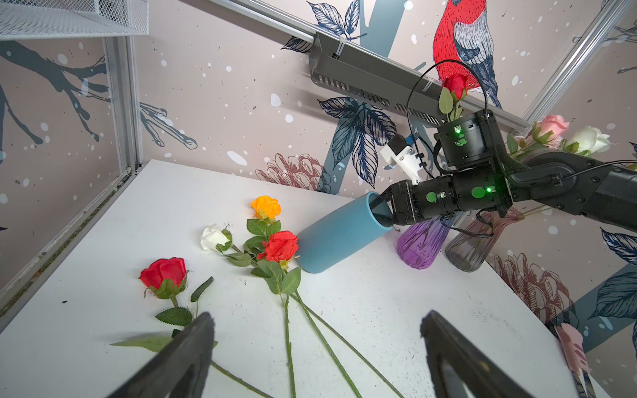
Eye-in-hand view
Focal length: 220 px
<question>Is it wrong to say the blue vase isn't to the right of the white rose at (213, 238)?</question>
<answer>Yes.</answer>
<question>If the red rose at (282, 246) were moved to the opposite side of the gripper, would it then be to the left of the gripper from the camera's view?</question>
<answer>No.</answer>
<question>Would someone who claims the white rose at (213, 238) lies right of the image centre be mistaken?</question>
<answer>Yes.</answer>
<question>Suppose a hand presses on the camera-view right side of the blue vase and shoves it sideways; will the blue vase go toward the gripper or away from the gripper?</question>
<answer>Toward the gripper.</answer>
